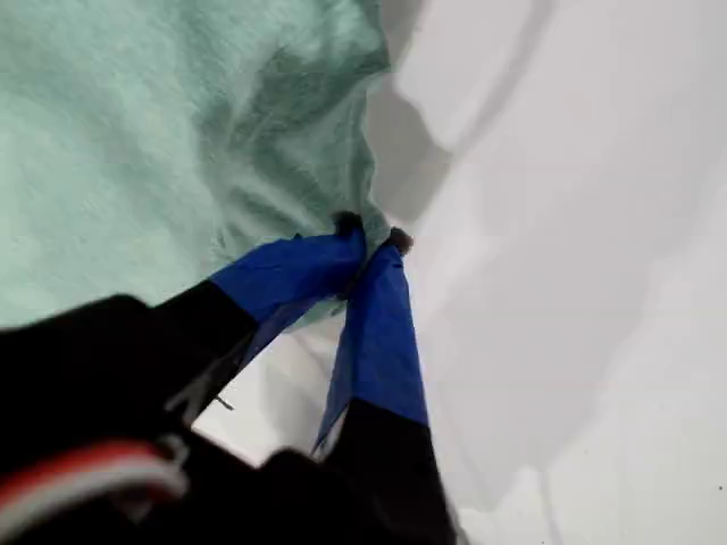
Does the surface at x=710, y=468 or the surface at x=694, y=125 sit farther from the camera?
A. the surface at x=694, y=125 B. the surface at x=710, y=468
B
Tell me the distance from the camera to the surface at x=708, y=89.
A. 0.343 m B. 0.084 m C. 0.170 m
C
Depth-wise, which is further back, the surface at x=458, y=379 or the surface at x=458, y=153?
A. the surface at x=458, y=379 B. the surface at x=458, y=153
A
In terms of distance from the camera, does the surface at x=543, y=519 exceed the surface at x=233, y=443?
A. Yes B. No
B
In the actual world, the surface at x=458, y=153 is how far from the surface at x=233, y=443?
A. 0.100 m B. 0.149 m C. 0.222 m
C
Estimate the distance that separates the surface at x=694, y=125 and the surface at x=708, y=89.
0.011 m
